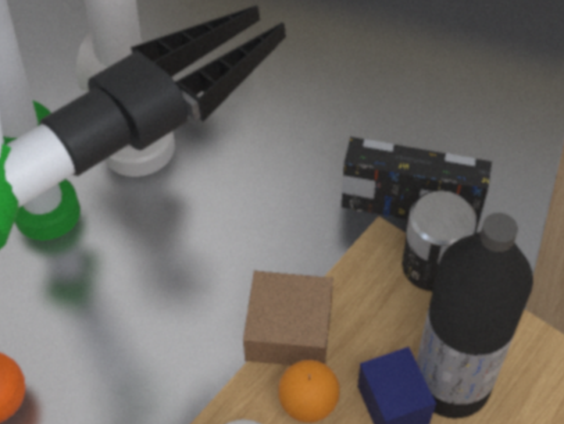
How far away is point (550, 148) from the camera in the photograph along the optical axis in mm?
1254

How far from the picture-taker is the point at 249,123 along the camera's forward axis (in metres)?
1.284

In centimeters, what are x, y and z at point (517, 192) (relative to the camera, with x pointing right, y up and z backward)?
(30.0, 2.5, -121.4)

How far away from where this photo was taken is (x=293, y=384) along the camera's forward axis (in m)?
1.007

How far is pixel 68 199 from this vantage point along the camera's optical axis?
1.174 meters

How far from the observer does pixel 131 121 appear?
0.787 m

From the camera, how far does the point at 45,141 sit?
30.08 inches

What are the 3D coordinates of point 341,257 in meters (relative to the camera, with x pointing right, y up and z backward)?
(0.071, -0.055, -1.161)

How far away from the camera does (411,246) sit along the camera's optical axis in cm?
108.3

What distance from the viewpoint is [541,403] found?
3.445 feet

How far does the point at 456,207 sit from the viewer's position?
1.067m
